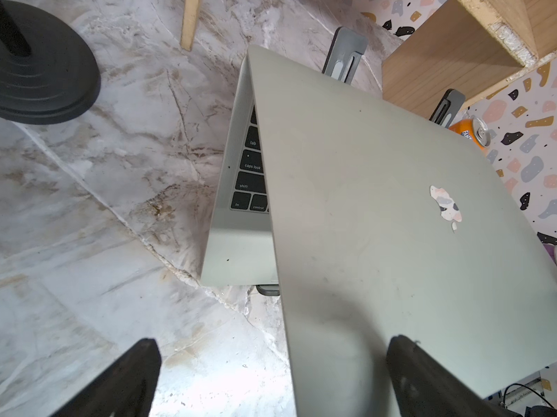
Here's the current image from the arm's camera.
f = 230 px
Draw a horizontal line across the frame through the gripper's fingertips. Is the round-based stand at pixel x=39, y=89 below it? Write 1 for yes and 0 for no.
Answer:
0.
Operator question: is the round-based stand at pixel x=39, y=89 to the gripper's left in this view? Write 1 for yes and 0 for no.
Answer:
1
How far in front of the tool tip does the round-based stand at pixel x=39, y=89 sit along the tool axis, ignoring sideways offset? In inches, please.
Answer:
Still 7.2 in.
